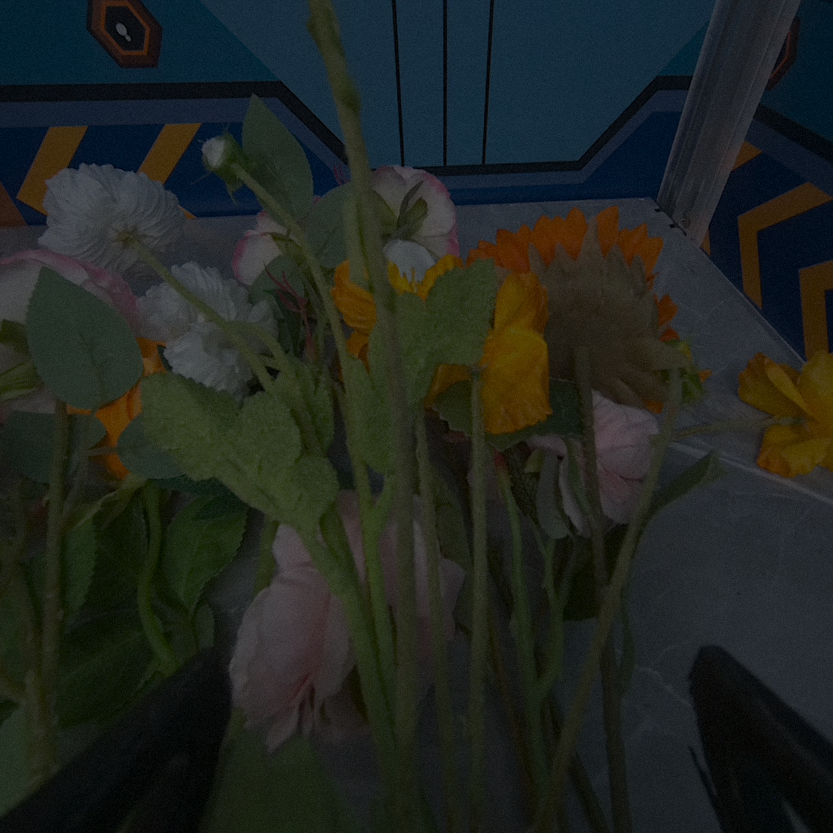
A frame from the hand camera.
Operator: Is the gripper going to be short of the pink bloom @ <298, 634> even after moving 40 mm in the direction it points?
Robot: No
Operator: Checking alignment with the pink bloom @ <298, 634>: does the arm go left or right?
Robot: Left
